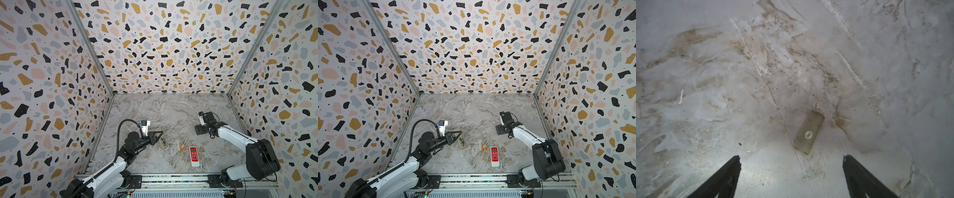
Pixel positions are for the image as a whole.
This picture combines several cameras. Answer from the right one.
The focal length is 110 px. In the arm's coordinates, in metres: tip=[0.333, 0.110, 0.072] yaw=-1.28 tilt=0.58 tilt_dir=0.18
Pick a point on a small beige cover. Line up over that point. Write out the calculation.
Small beige cover: at (809, 131)
Spot straight below the gripper: (788, 142)
Gap right in the image ≈ 0.031 m
Gap up in the image ≈ 0.013 m
Image right, in the arm's axes = (cos(yaw), sin(yaw)) = (cos(-1.28), sin(-1.28)) = (0.287, -0.958)
Image up, in the arm's axes = (-sin(yaw), cos(yaw)) = (0.958, 0.287)
Move = gap right * image right + gap up * image up = 0.031 * (0.287, -0.958) + 0.013 * (0.958, 0.287) = (0.021, -0.026) m
Target = tip + move = (0.333, 0.110) + (0.021, -0.026) = (0.354, 0.084) m
Length of the move = sqrt(0.021^2 + (-0.026)^2) = 0.033 m
Lined up to begin with (within 0.02 m)? 0.033 >= 0.02, so no
